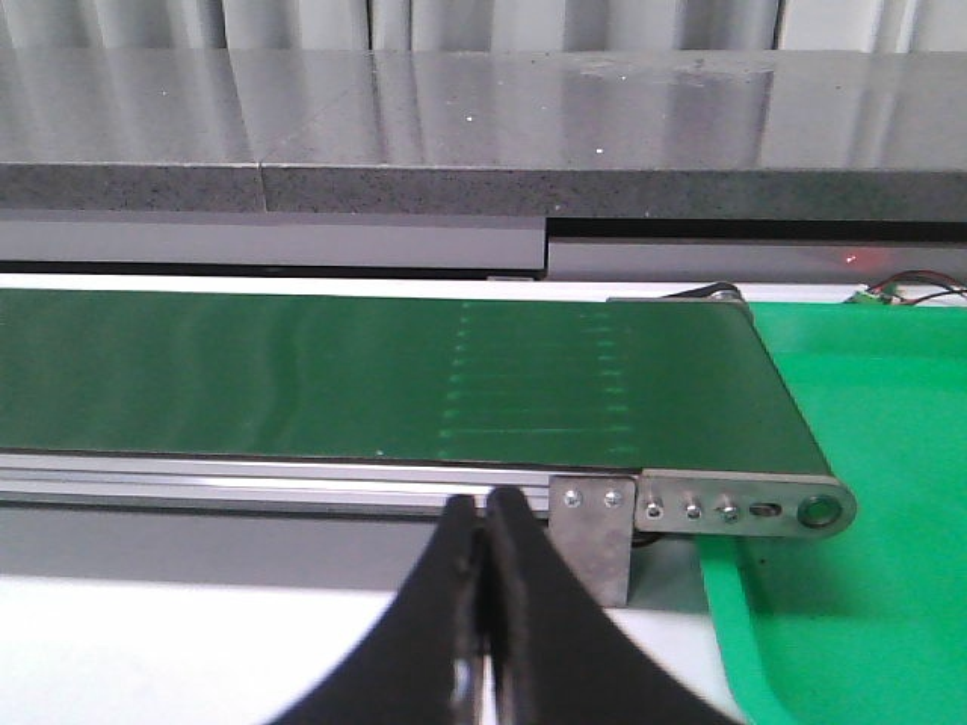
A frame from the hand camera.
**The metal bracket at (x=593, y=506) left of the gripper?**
no

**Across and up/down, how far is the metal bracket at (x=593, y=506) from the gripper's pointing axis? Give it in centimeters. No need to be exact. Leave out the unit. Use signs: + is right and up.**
4, -9

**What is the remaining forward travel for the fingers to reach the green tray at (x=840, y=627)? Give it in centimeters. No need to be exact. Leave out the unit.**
15

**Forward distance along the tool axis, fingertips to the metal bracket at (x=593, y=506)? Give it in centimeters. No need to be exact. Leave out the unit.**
16

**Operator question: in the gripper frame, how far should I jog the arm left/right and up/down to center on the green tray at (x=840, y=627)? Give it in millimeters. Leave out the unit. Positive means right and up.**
144, -146

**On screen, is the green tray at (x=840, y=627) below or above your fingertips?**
below

